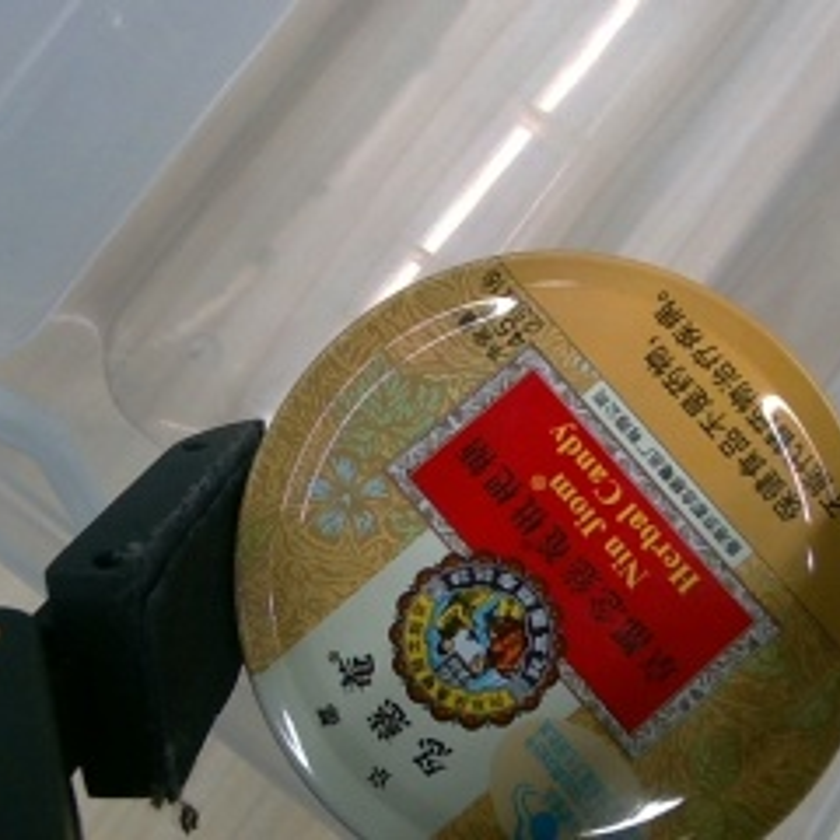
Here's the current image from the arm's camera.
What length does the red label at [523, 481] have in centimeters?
3.4 cm
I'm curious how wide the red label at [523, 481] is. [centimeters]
1.3 cm
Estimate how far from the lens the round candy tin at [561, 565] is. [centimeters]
7.6 cm
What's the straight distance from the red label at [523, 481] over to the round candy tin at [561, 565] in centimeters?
0.9 cm
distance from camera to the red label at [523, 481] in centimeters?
7.7 cm
